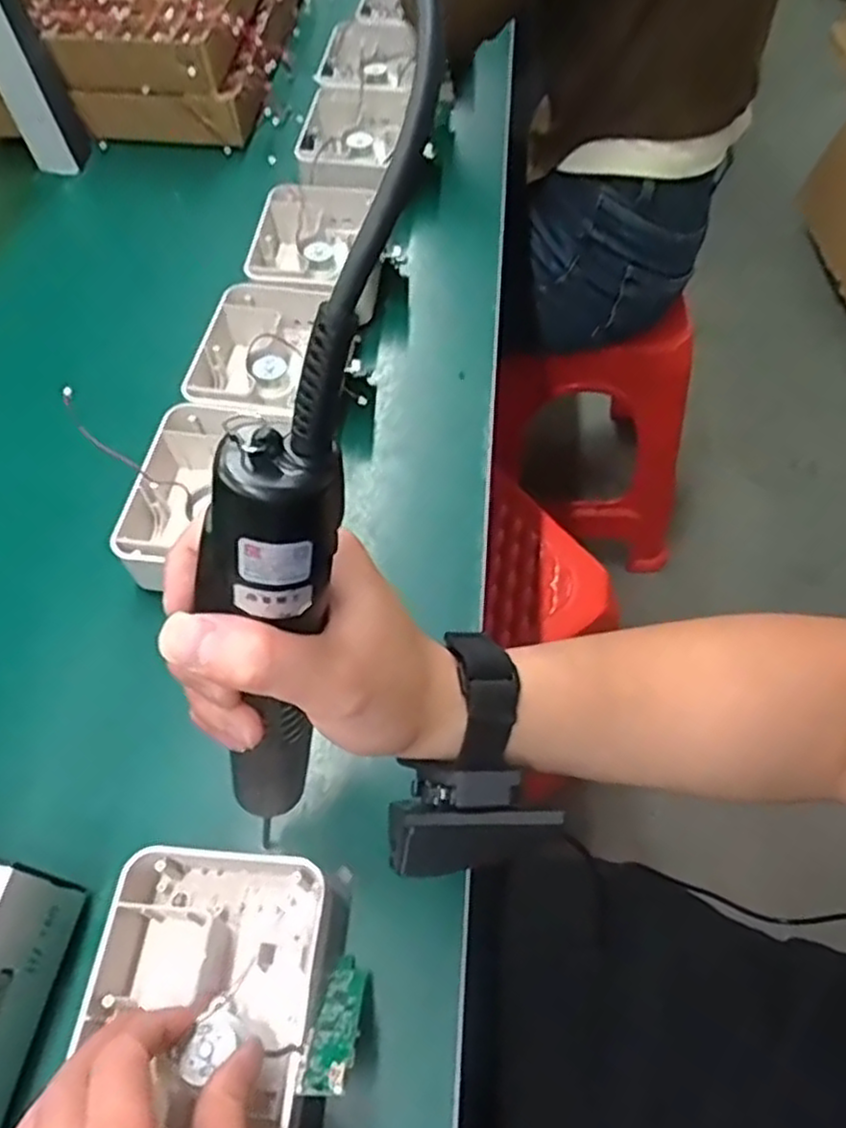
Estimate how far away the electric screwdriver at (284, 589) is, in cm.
27.2
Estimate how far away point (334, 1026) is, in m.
0.333
